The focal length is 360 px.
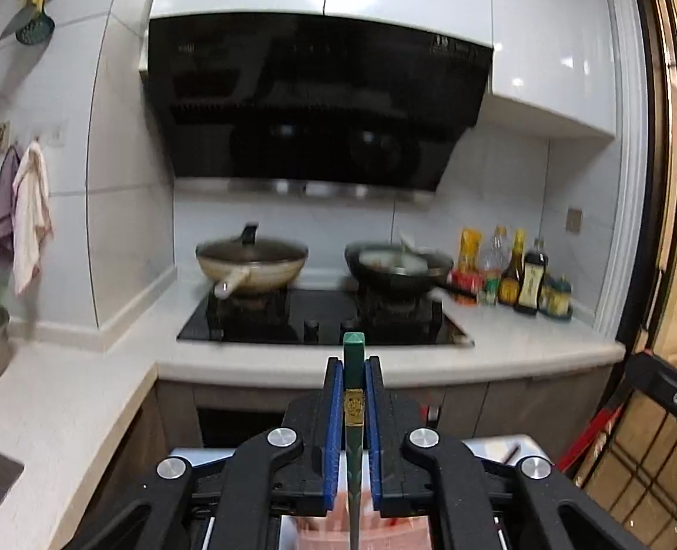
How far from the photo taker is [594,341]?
0.927 m

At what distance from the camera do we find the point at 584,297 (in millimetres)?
1078

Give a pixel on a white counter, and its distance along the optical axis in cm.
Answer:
(76, 408), 49.4 cm

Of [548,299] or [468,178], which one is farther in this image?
[468,178]

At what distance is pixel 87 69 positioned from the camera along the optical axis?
1.742ft

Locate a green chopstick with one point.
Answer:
(354, 455)

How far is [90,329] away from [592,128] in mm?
1527

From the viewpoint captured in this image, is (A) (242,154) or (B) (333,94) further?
(A) (242,154)

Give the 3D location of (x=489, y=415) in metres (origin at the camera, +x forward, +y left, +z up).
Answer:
(0.863, -0.405, -0.380)

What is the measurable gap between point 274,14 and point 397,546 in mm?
1010

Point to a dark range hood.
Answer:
(311, 114)

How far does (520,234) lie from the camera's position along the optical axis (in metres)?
1.161

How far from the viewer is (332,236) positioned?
1282 mm

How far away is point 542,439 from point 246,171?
129.1 centimetres

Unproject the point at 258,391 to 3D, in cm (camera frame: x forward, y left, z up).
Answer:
(75.8, 17.8, -25.6)

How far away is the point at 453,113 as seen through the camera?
868 mm

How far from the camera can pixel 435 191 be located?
1.285m

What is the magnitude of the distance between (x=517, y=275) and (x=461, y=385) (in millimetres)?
554

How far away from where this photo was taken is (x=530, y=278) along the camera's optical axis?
1.102 meters

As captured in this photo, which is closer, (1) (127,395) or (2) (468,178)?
(1) (127,395)
